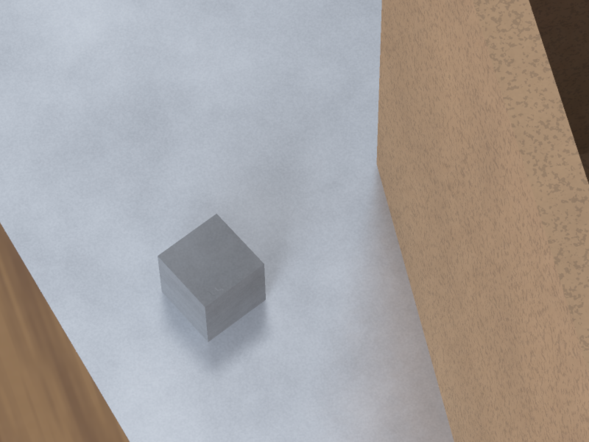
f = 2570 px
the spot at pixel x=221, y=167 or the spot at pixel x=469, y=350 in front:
the spot at pixel x=469, y=350
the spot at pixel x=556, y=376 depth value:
63.0 centimetres
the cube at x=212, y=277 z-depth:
82.6 centimetres
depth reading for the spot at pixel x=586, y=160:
87.2 centimetres
